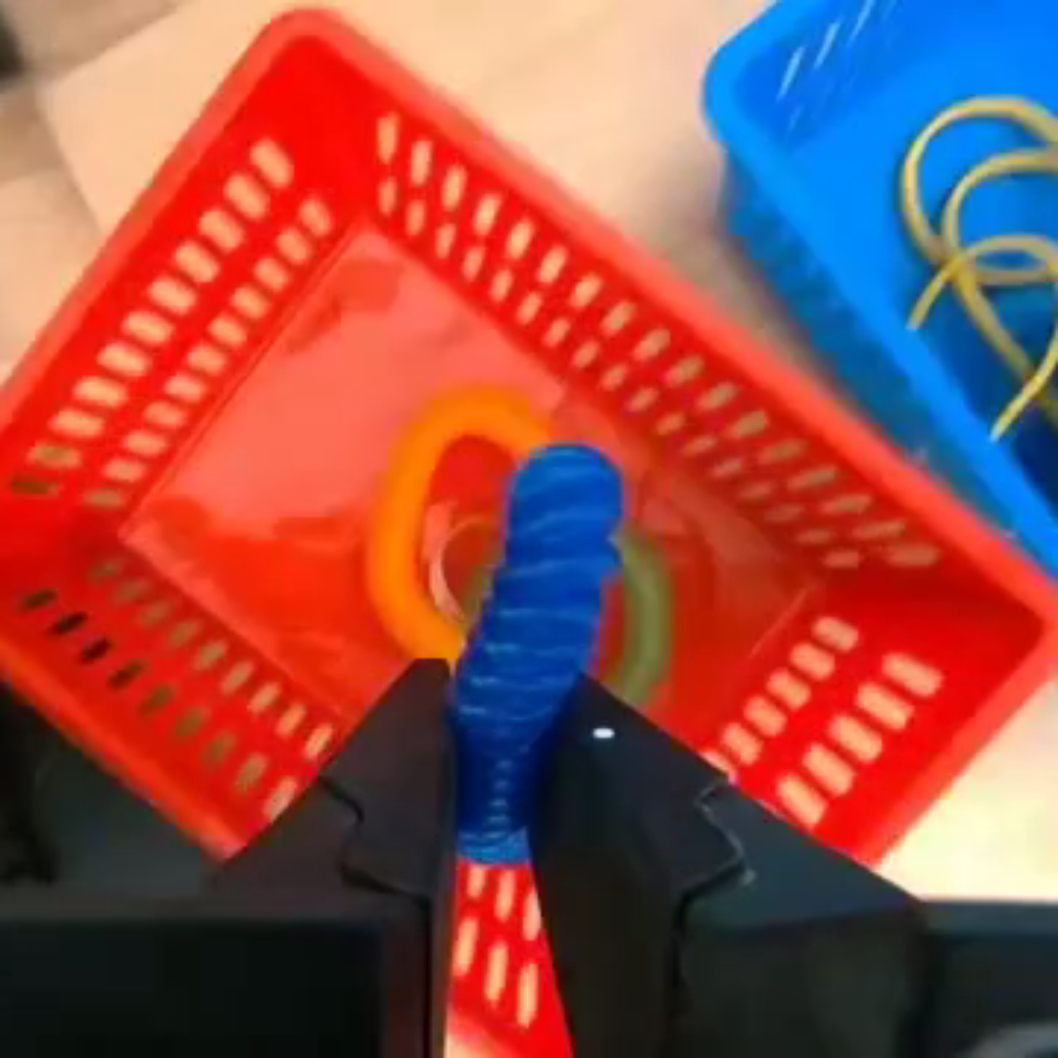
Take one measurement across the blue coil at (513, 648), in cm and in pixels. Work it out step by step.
Actual size ~ 1.0 cm
Edge pixels: (472, 636), (582, 669)
Size in the image = sqrt((582 - 472)**2 + (669 - 636)**2) = 115 px
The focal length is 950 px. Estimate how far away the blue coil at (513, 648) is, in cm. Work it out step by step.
Depth = focal length * actual size / size in the image = 950 * 1.0 / 115 = 8.3 cm
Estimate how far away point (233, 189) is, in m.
0.160
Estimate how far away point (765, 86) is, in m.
0.150
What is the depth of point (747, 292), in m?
0.196
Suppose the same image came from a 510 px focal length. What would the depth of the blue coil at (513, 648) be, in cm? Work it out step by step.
Depth = focal length * actual size / size in the image = 510 * 1.0 / 115 = 4.4 cm
